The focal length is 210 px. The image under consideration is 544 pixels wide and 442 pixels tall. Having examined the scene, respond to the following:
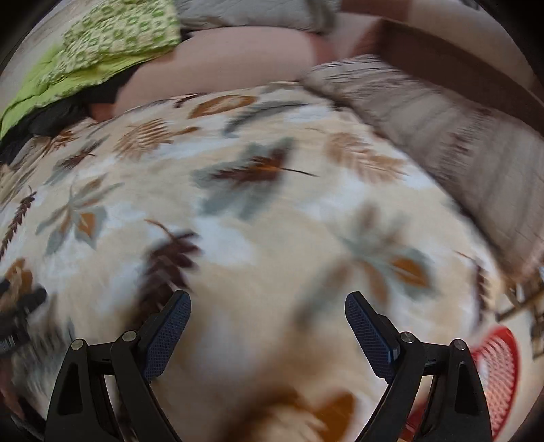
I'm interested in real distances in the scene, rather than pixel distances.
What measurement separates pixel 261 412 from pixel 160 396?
0.07 meters

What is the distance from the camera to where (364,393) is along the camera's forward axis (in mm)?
116

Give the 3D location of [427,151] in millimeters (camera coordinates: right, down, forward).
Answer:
(294, -155, 280)

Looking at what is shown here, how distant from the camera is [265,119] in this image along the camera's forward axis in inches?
13.05

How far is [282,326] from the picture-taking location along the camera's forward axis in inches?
5.67

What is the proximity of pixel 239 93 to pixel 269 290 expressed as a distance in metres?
0.49

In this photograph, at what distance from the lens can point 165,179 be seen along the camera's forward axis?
23.3 cm

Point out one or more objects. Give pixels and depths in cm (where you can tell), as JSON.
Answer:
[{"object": "sofa seat", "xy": [258, 217], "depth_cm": 20.6}, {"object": "green quilt", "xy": [112, 44]}, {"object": "striped pillow", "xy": [442, 142]}, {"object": "red mesh basket", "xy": [499, 370]}, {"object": "brown armrest", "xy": [459, 64]}]

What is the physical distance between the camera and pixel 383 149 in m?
0.31

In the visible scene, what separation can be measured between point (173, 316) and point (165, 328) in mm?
10

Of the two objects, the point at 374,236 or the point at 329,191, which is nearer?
the point at 374,236

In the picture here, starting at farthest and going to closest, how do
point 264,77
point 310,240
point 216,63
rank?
point 264,77 > point 216,63 > point 310,240

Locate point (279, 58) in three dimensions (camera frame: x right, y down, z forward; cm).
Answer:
(3.1, -51.9, 44.8)

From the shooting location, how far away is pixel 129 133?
0.30 metres

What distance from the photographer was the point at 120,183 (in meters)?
0.23

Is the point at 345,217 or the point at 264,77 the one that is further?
the point at 264,77

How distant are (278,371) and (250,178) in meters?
0.20

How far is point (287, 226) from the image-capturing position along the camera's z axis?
20.1 cm
